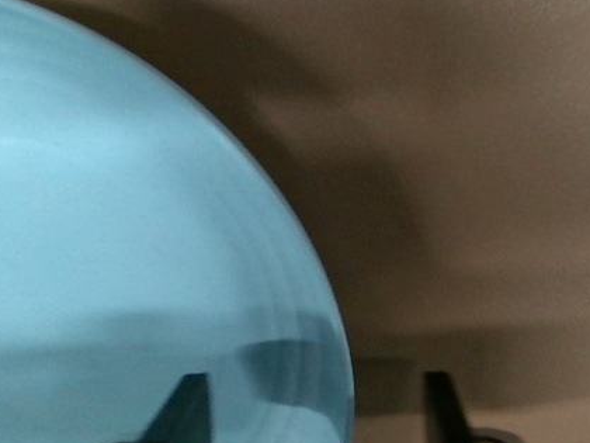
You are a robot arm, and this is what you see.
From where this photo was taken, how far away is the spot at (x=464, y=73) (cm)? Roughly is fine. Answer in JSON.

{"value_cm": 12}

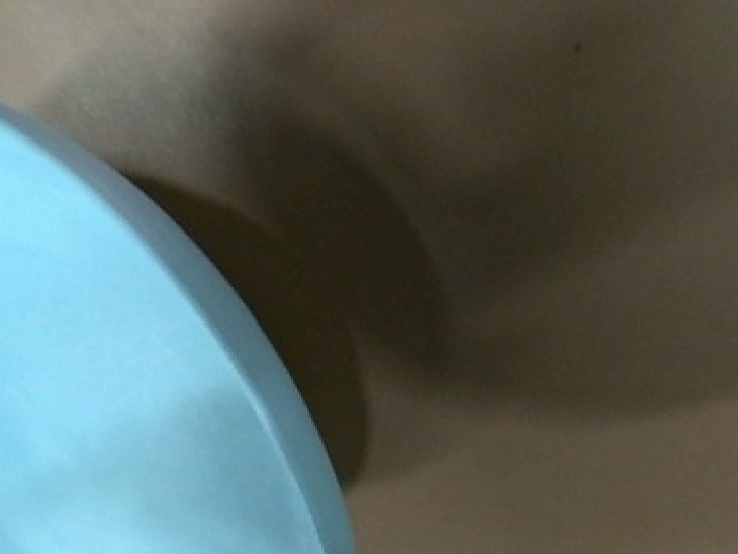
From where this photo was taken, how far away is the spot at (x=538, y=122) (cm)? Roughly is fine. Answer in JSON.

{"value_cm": 23}

